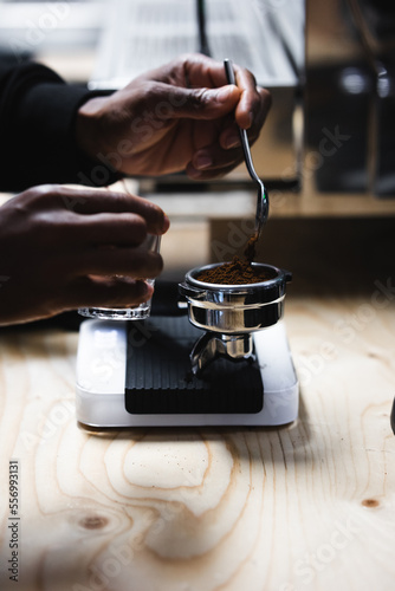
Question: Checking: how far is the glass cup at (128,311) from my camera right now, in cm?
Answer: 81.5

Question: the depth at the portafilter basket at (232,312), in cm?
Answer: 72.2

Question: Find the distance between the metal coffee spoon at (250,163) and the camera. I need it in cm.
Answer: 78.9

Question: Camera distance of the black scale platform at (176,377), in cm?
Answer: 76.2

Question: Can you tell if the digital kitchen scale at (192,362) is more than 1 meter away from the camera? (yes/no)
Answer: no

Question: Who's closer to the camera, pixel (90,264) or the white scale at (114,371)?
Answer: pixel (90,264)

